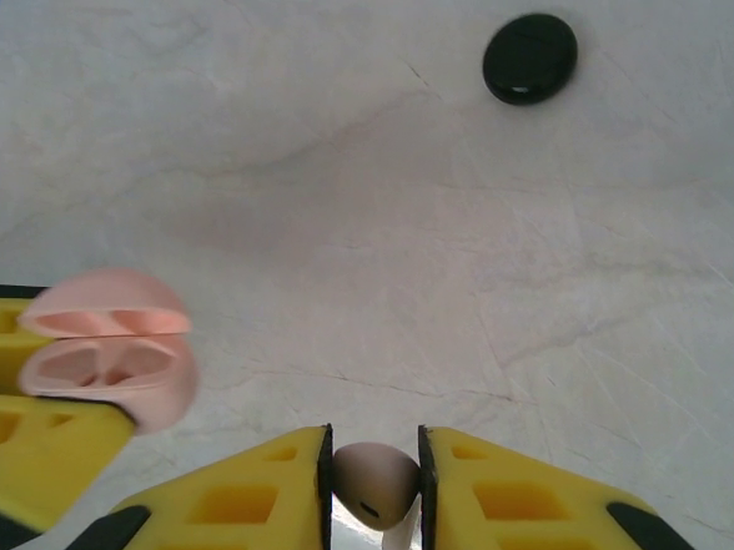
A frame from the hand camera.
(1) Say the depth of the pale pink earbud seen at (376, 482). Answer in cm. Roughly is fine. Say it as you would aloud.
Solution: Nine centimetres.
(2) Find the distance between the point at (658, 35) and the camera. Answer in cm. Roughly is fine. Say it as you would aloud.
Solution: Twenty-five centimetres.
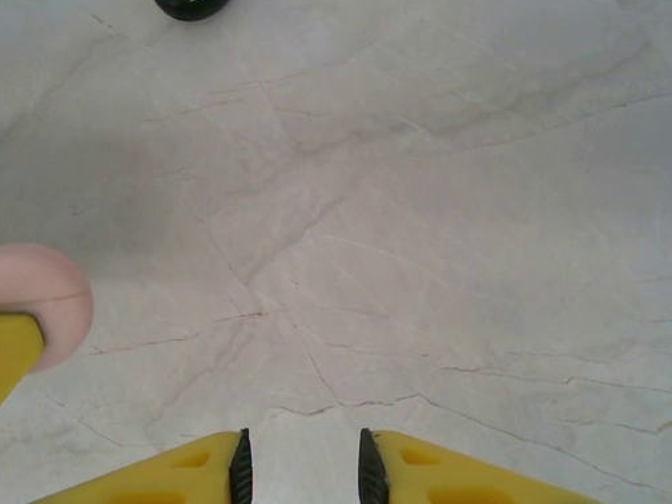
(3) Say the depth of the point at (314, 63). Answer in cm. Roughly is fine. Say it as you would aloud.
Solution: Twenty-six centimetres.
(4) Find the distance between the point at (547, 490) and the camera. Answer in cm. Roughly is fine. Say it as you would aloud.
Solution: Seven centimetres.
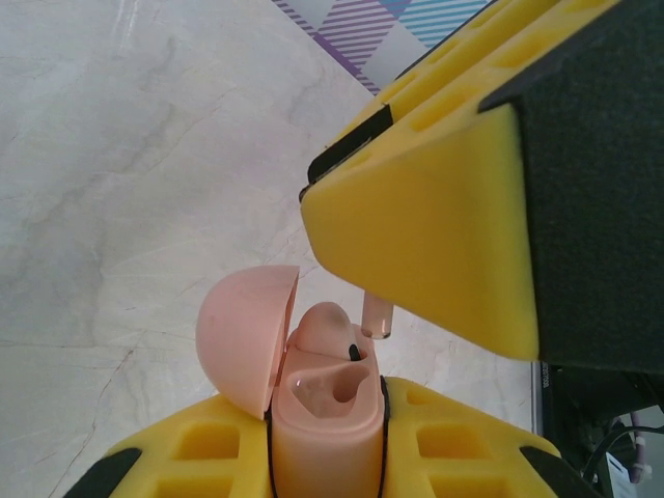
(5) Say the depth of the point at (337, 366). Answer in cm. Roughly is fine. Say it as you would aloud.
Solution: Eight centimetres.
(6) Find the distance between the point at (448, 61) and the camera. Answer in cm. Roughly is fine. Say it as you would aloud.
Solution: Eight centimetres.
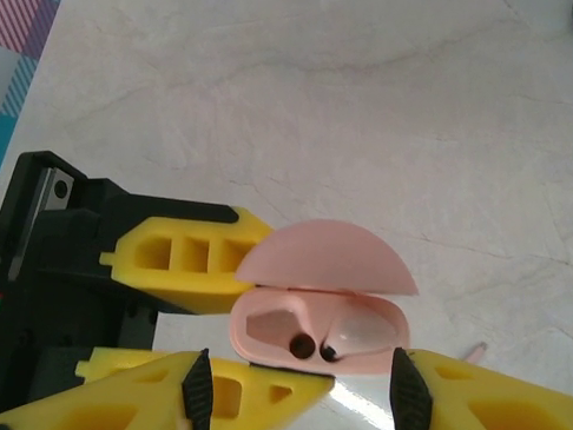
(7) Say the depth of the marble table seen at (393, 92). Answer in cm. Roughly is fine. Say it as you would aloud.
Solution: Thirty-eight centimetres.
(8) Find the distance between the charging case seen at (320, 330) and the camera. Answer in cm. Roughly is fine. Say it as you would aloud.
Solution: Twelve centimetres.
